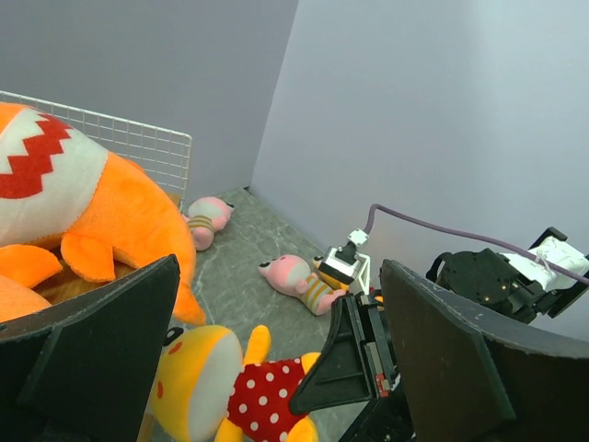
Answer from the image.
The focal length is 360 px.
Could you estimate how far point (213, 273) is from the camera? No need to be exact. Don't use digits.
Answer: Eighty-six centimetres.
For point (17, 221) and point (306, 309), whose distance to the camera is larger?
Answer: Point (306, 309).
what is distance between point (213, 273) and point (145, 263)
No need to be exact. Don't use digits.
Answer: Sixty-one centimetres.
